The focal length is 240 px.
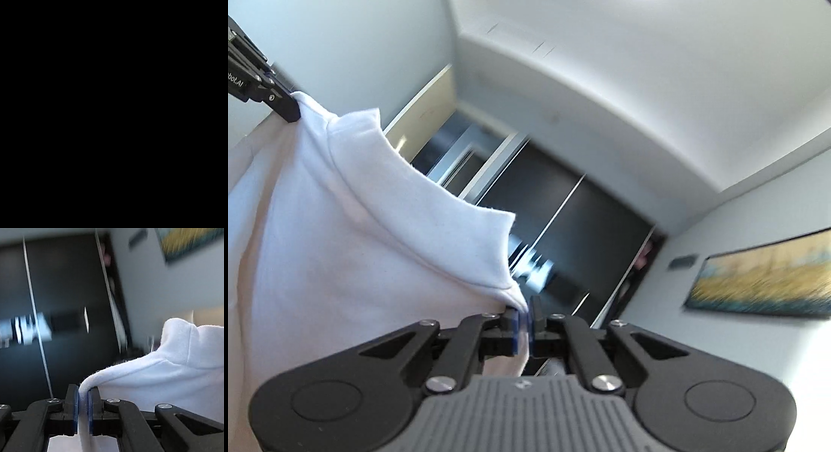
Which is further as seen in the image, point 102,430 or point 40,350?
point 40,350

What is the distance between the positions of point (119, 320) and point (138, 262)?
2.584 ft

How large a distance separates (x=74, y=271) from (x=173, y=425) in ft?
9.088

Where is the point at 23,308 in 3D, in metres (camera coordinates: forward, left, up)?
(2.503, 0.990, 0.356)

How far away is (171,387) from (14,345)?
2.575m

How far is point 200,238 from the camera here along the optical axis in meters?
1.409

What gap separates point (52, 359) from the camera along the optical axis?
2609 millimetres

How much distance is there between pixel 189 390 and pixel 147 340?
2.415 m

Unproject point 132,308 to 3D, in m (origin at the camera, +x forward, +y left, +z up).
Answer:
(2.739, -0.236, 0.361)

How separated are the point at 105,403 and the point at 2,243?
2876mm

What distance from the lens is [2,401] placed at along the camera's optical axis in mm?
2444

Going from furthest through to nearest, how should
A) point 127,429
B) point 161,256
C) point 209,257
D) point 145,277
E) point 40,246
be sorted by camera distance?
point 40,246 → point 145,277 → point 161,256 → point 209,257 → point 127,429

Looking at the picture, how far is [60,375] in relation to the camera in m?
2.634

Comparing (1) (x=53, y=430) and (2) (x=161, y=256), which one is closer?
(1) (x=53, y=430)

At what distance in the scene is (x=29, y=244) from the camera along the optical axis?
2.509m

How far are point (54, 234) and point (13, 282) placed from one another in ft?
2.529

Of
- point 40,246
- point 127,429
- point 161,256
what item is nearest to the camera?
point 127,429

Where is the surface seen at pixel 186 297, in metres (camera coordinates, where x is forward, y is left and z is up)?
(1.742, -0.581, 0.320)

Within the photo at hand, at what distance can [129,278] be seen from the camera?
260.6 centimetres

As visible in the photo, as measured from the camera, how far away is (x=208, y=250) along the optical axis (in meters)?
1.375

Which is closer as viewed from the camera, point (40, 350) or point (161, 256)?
point (161, 256)

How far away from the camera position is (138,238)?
2.172m

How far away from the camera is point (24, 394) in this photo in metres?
2.516
